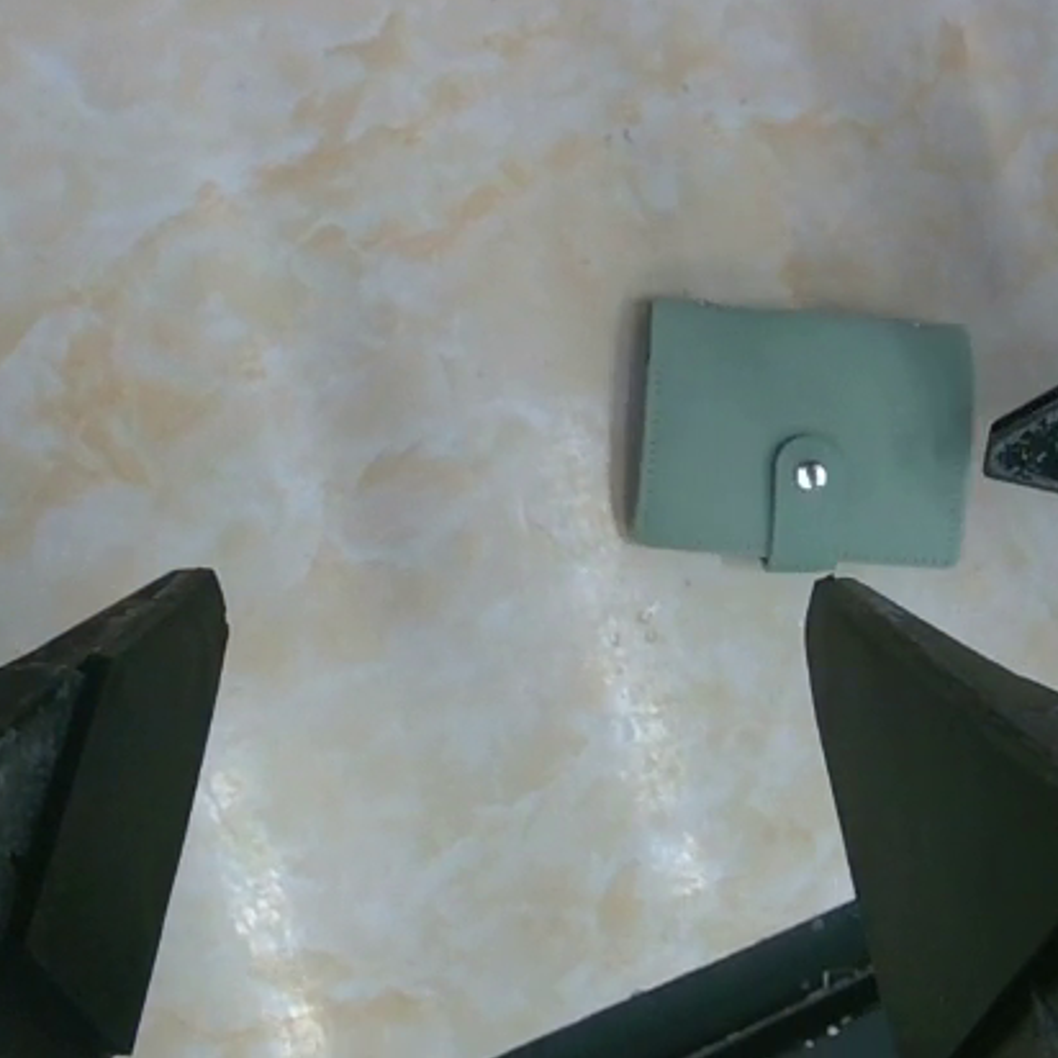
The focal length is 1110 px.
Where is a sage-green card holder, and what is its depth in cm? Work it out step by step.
Position in the image: (810, 404)
Edges: (795, 570), (816, 312)
Apparent span = √((816 − 795)² + (570 − 312)²) = 259 px
Actual span ≈ 8.3 cm
Depth = focal length × actual span / apparent span = 1110 × 8.3 / 259 = 35.6 cm
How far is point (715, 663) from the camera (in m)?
0.360
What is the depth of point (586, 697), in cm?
34.6
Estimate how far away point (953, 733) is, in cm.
9.8
